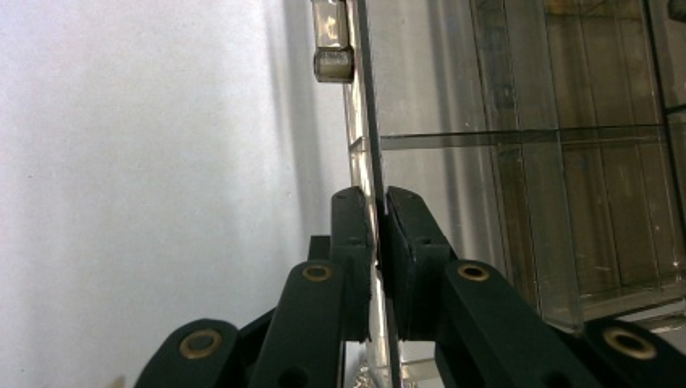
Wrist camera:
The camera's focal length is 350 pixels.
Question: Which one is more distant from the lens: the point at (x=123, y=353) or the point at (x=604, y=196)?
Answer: The point at (x=604, y=196) is further.

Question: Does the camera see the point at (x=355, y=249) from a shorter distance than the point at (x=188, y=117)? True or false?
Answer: true

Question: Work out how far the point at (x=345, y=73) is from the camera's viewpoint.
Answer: Around 99 millimetres.

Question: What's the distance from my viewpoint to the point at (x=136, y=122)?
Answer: It's roughly 126 millimetres from the lens.

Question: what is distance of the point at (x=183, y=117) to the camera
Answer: The point at (x=183, y=117) sits about 130 millimetres away.

